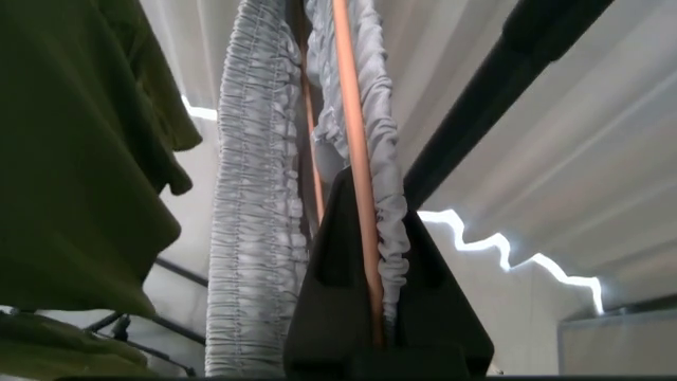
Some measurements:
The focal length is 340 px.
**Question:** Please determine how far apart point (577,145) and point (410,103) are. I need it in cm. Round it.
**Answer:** 46cm.

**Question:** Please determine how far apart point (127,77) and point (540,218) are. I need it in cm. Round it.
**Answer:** 126cm.

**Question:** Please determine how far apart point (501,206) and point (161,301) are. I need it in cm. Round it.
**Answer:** 115cm.

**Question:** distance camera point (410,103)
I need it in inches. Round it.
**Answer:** 39in.

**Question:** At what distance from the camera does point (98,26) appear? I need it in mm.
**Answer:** 368mm.

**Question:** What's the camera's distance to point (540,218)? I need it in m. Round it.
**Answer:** 1.19m.

